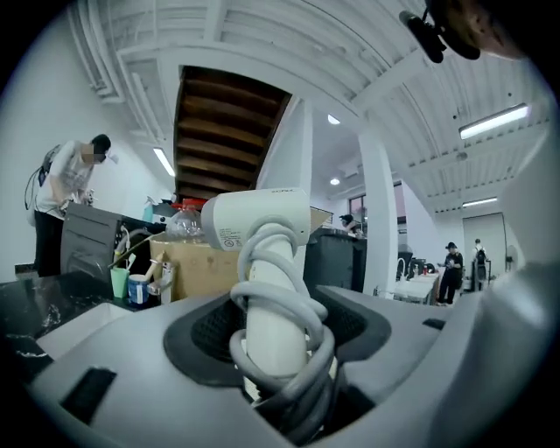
Camera-to-pixel (215, 185) range? -> 1.93 m
Could you estimate how far pixel (246, 152) is from the camera? -> 1.71 m
Which is the more faraway one, pixel (185, 167) or pixel (183, 189)? -> pixel (183, 189)
